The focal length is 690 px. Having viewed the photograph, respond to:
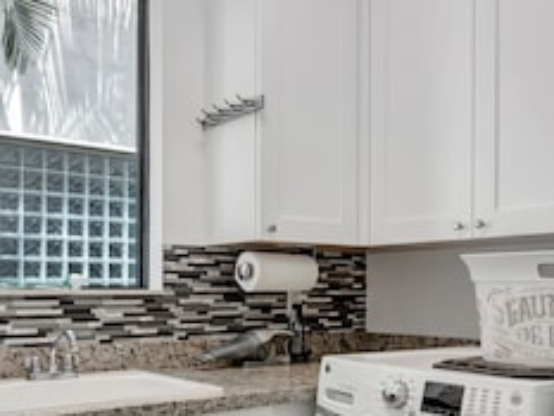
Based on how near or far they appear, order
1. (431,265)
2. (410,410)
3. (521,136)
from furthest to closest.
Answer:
(431,265) → (521,136) → (410,410)

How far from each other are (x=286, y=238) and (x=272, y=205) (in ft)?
0.38

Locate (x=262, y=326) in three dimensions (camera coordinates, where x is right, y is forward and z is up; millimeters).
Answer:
(-55, 2538, -455)

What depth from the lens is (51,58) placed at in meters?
2.38

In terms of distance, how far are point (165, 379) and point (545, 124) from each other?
1.30 m

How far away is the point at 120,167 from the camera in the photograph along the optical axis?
8.02 feet

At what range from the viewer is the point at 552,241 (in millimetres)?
2177

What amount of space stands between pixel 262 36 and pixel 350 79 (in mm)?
377

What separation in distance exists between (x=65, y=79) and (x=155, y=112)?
0.32m

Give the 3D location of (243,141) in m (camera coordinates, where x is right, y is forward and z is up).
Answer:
(-0.11, 2.32, 0.20)

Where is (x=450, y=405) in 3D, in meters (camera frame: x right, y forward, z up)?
(0.38, 1.45, -0.43)

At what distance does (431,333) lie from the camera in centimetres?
254

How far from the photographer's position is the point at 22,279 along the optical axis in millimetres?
2189

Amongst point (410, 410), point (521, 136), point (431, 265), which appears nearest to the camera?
point (410, 410)

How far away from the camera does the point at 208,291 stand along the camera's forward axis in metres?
2.42

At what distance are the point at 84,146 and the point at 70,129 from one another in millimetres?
70

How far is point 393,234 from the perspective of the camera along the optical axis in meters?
2.36

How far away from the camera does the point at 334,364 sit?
5.82 ft

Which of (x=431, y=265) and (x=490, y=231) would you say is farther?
(x=431, y=265)

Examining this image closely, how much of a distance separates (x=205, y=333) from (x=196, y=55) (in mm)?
978

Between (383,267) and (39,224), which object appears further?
(383,267)

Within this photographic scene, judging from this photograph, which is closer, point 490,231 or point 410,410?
point 410,410

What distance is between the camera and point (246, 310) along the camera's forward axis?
2498mm
